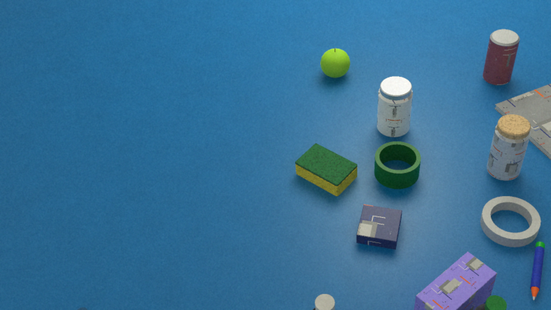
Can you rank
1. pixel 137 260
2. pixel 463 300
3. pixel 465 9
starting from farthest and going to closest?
1. pixel 465 9
2. pixel 137 260
3. pixel 463 300

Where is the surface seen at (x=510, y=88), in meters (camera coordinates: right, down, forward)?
(0.565, -0.160, 1.500)

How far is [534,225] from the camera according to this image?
1180 mm

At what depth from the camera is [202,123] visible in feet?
4.928

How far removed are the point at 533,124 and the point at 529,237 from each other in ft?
1.087

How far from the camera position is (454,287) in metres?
1.040

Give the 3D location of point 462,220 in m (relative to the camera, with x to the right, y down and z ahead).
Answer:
(0.370, 0.129, 1.232)

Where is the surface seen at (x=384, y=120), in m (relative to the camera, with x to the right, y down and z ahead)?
(0.242, -0.076, 1.384)

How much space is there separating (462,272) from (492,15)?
3.050 feet

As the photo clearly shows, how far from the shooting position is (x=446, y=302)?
1022 millimetres

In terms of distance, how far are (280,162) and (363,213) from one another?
0.806 feet

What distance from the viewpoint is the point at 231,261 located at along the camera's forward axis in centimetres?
120.7

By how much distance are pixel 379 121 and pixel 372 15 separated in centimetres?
49.0

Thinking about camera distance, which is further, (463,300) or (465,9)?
(465,9)

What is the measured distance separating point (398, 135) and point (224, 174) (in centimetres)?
39.8

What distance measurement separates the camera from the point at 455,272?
1060 mm

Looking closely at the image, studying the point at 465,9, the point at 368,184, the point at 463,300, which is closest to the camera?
the point at 463,300

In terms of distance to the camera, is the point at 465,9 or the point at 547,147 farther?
the point at 465,9

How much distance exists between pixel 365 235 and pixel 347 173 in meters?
0.158

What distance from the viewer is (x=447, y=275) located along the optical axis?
41.62 inches

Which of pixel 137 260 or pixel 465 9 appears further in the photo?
pixel 465 9

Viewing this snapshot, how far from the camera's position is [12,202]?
53.83 inches

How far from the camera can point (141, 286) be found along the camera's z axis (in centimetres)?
118.4
